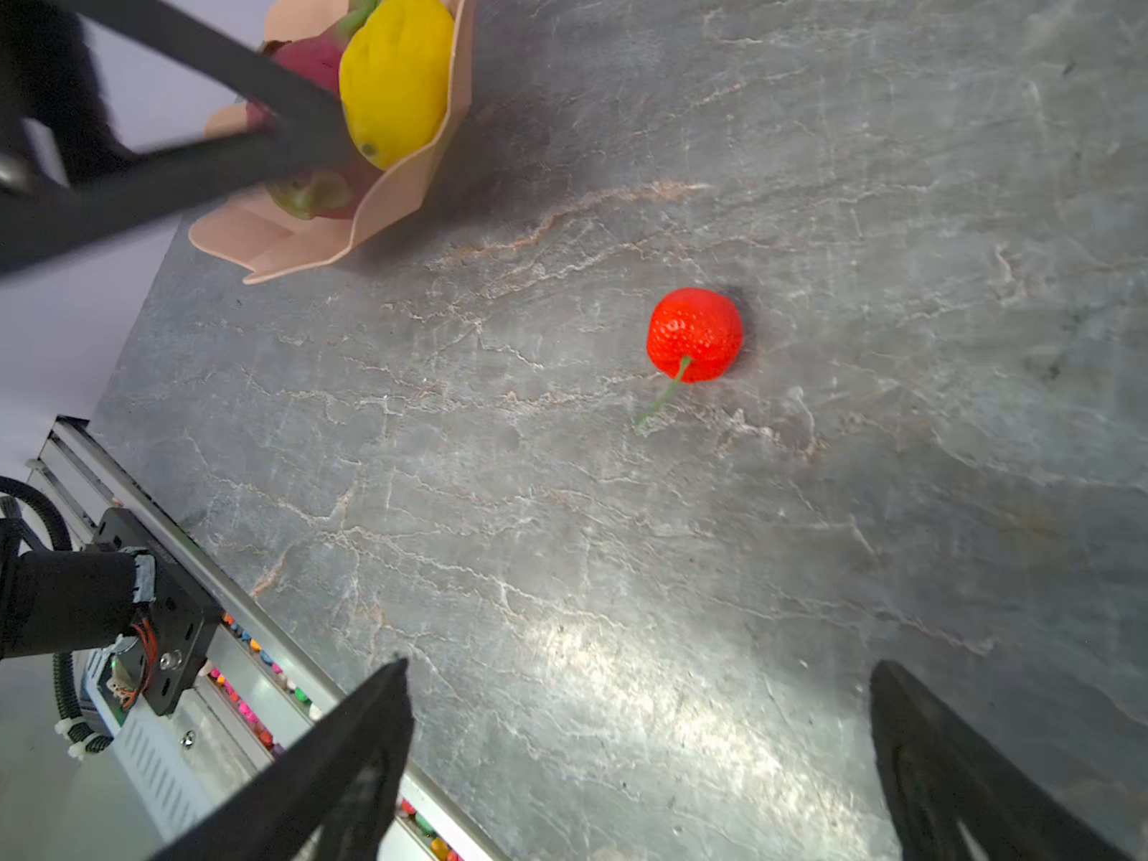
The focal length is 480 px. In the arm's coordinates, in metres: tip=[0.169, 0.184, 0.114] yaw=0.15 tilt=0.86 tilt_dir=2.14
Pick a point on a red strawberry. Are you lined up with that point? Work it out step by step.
Red strawberry: pixel (696, 321)
Where the gripper would land if it went straight down: (748, 632)
Offset right in the picture ≈ -0.004 m
Offset up in the picture ≈ 0.111 m
Picture right, in the arm's axes = (cos(yaw), sin(yaw)) = (cos(0.15), sin(0.15)) = (0.989, 0.149)
Picture up, in the arm's axes = (-sin(yaw), cos(yaw)) = (-0.149, 0.989)
Move = offset right · picture right + offset up · picture up = -0.004 · (0.989, 0.149) + 0.111 · (-0.149, 0.989) = (-0.020, 0.109) m
Target = tip + move = (0.169, 0.184) + (-0.020, 0.109) = (0.149, 0.293) m
Distance to move = √((-0.020)² + 0.109²) = 0.111 m
Lined up (within 0.02 m)? 0.111 ≥ 0.02, so no
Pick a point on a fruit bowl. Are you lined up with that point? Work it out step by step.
Fruit bowl: pixel (251, 234)
Where the gripper would land if it went straight down: (748, 632)
Offset right in the picture ≈ -0.311 m
Offset up in the picture ≈ 0.231 m
Picture right, in the arm's axes = (cos(yaw), sin(yaw)) = (cos(0.15), sin(0.15)) = (0.989, 0.149)
Picture up, in the arm's axes = (-sin(yaw), cos(yaw)) = (-0.149, 0.989)
Move = offset right · picture right + offset up · picture up = -0.311 · (0.989, 0.149) + 0.231 · (-0.149, 0.989) = (-0.342, 0.182) m
Target = tip + move = (0.169, 0.184) + (-0.342, 0.182) = (-0.173, 0.366) m
Distance to move = √((-0.342)² + 0.182²) = 0.387 m
Lined up (within 0.02 m)? 0.387 ≥ 0.02, so no
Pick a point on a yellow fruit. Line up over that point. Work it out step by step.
Yellow fruit: pixel (394, 67)
Where the gripper would land if it went straight down: (748, 632)
Offset right in the picture ≈ -0.151 m
Offset up in the picture ≈ 0.265 m
Picture right, in the arm's axes = (cos(yaw), sin(yaw)) = (cos(0.15), sin(0.15)) = (0.989, 0.149)
Picture up, in the arm's axes = (-sin(yaw), cos(yaw)) = (-0.149, 0.989)
Move = offset right · picture right + offset up · picture up = -0.151 · (0.989, 0.149) + 0.265 · (-0.149, 0.989) = (-0.189, 0.240) m
Target = tip + move = (0.169, 0.184) + (-0.189, 0.240) = (-0.020, 0.424) m
Distance to move = √((-0.189)² + 0.240²) = 0.305 m
Already lined up (within 0.02 m)? 0.305 ≥ 0.02, so no
